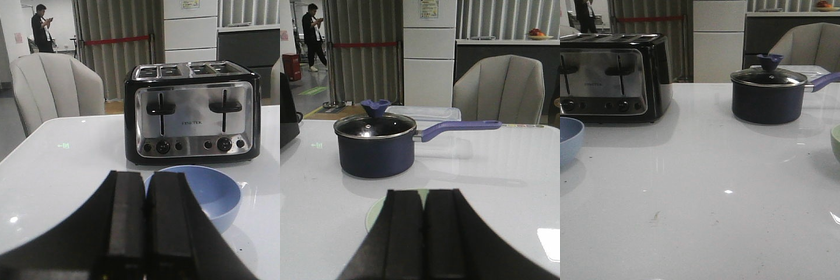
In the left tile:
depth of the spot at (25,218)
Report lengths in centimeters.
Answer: The spot at (25,218) sits about 45.3 centimeters away.
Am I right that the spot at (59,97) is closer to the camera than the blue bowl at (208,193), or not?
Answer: no
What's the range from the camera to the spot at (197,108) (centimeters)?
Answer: 52.7 centimeters from the camera.
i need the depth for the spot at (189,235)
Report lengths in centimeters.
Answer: Somewhere near 7.7 centimeters.
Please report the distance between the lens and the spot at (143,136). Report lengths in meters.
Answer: It's about 0.550 meters away.
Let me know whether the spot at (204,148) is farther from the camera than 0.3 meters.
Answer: yes
